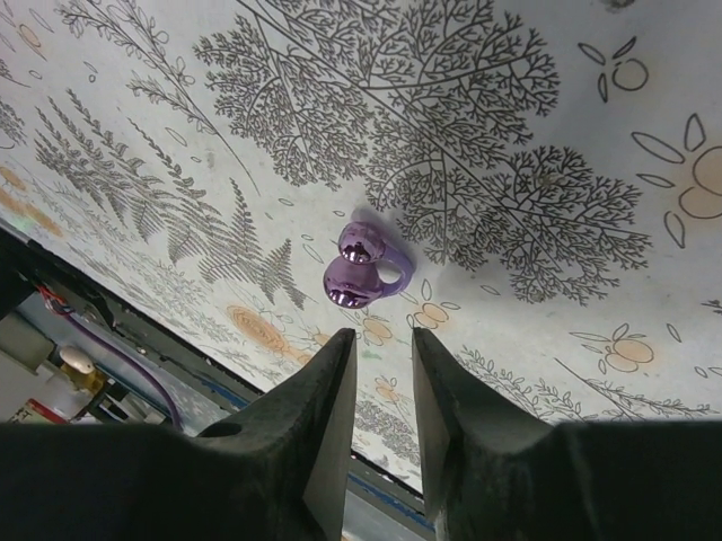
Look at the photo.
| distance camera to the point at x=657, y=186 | 0.089 metres |
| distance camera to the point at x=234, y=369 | 0.361 metres |
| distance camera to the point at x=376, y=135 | 0.119 metres |
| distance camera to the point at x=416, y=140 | 0.112 metres |
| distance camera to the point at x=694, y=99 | 0.076 metres |
